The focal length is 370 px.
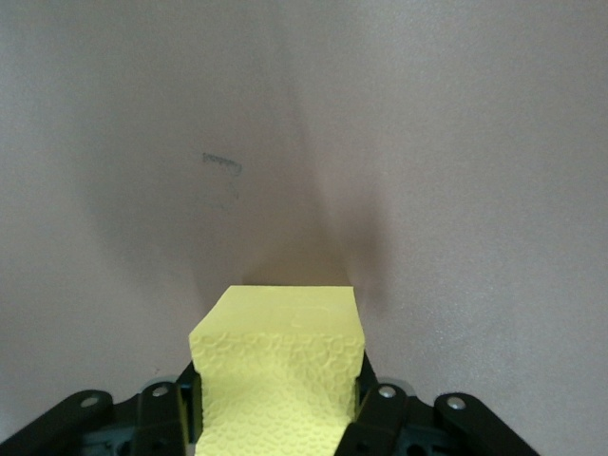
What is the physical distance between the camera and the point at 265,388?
123 millimetres

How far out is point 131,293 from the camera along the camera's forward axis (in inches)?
7.62

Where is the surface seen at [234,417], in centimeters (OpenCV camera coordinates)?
(-2.5, 6.4, 12.6)

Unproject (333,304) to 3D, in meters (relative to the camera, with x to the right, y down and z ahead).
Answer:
(0.011, 0.030, 0.150)

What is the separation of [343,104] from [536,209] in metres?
0.095

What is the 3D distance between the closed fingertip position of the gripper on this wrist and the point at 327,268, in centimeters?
5.1

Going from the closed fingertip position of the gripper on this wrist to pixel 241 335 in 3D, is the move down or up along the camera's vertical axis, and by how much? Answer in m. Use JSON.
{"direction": "up", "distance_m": 0.028}

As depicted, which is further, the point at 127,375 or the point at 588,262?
the point at 127,375

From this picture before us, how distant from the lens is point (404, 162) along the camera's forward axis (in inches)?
6.40

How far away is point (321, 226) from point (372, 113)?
2.18 inches

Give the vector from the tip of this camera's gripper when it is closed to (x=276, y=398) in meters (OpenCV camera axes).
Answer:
(0.000, -0.006, -0.040)

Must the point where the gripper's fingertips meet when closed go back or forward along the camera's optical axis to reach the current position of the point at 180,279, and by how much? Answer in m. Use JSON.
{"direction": "forward", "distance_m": 0.024}

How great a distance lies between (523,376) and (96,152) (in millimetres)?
234

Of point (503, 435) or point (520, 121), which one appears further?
point (520, 121)

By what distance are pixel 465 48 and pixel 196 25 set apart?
0.384 feet

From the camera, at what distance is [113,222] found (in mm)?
187

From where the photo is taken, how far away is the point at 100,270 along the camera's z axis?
0.194m

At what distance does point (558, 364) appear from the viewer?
169 millimetres

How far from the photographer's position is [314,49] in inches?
6.26

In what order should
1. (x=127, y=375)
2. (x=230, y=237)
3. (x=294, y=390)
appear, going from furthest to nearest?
(x=127, y=375) → (x=230, y=237) → (x=294, y=390)

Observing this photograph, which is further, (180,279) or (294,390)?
(180,279)

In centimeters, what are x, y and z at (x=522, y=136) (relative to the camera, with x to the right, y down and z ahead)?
(9.1, -4.0, 15.4)

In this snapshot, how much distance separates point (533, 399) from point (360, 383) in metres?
0.107

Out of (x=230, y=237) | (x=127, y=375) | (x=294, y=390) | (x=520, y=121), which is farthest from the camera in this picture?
(x=127, y=375)

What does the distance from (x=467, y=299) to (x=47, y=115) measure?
22.3 centimetres

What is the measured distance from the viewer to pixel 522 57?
14.9cm

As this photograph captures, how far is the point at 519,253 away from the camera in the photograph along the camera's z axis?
0.163 m
